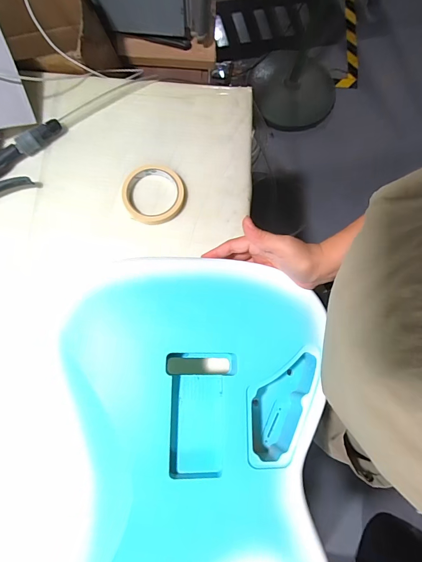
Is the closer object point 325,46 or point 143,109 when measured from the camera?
point 143,109

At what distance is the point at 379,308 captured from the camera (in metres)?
0.20

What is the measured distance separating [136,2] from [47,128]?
381mm

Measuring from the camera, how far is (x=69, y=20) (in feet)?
2.10

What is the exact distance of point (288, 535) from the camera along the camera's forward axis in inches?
12.78

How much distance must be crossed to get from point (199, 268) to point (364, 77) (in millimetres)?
1487

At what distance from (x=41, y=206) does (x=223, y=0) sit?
4.418 ft

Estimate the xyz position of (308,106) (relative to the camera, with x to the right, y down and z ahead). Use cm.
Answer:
(41.3, -74.1, 134.1)

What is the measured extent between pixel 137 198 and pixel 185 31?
0.47 metres

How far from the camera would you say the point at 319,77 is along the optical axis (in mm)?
1364

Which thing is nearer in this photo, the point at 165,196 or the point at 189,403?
the point at 189,403

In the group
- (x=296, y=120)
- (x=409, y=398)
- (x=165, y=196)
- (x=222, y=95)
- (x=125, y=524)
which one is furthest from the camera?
(x=296, y=120)

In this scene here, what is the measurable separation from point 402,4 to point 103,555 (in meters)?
2.01

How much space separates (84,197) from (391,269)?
0.46 meters

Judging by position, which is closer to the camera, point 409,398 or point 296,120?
point 409,398

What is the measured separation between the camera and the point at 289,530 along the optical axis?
327 mm

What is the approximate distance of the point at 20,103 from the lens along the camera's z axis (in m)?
0.49

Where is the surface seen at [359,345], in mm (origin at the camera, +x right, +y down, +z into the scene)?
(101, 44, 216)

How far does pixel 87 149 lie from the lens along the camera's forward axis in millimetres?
515

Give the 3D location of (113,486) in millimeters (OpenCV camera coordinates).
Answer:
(-99, 210, 323)

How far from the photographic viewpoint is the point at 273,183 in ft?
4.24

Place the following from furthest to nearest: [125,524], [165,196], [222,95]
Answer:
[222,95], [165,196], [125,524]

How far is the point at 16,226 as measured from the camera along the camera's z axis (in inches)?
18.77
